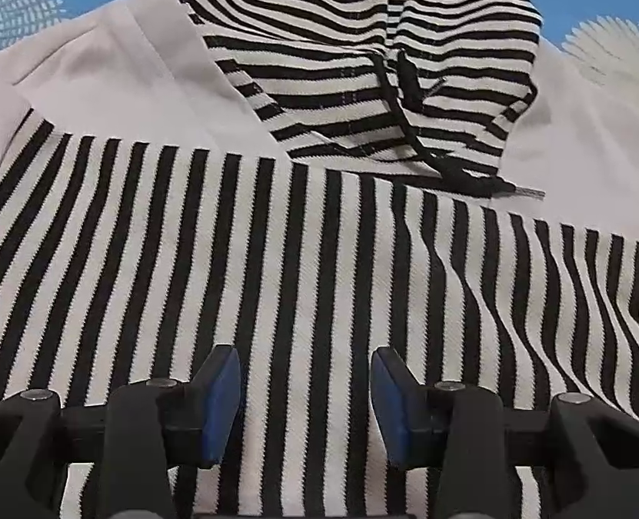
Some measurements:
- Compute the depth of the point at x=155, y=404 in camera coordinates. Use centimeters.
- 9.3 centimetres, roughly.
- For this photo, is the point at x=142, y=410 or the point at x=546, y=231 closer to the camera?
- The point at x=142, y=410 is closest.
- How much is the distance from the point at x=314, y=437 to the point at x=546, y=231? Use centimeters.
- Approximately 15.6 centimetres.
- Please compute the straight-line distance between the point at x=4, y=21 and the point at x=155, y=404. Use centimeters.
- Approximately 35.3 centimetres.
- Can you measure the point at x=360, y=126 to the point at x=142, y=410? Use centimeters.
- approx 22.3 centimetres
